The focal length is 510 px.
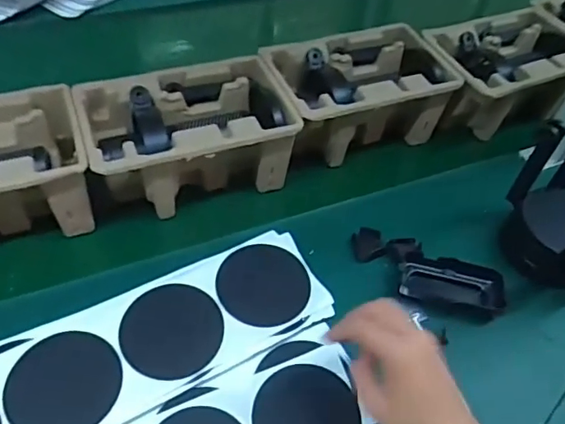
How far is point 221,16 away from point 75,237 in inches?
25.85

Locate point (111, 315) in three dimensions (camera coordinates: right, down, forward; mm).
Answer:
(-163, 98, 489)

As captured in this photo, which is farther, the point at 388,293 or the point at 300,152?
the point at 300,152

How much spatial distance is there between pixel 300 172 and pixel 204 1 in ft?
1.79

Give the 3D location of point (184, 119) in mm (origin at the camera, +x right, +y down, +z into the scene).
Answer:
(-116, -109, 607)

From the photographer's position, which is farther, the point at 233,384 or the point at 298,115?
the point at 298,115

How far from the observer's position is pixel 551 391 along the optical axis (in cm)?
50.2

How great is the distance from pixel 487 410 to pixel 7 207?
0.54 m

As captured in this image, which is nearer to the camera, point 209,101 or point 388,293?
point 388,293

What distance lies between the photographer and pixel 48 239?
0.57 meters

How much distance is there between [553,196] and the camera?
2.004 ft

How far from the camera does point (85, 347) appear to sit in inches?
18.45

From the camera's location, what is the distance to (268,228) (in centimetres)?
57.3

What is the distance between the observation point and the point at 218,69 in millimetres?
633

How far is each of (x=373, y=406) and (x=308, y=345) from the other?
0.378ft

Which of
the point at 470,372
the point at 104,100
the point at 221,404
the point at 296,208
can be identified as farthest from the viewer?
the point at 296,208

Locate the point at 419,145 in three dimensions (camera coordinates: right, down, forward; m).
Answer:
(0.197, -0.095, 0.738)

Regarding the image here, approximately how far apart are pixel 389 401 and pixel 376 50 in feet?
1.57

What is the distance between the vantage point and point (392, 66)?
0.70 m

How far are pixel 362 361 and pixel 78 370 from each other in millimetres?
255

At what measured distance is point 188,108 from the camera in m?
0.61

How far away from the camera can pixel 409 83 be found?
0.64 m

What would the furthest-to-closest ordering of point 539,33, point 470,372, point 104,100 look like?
point 539,33 > point 104,100 > point 470,372
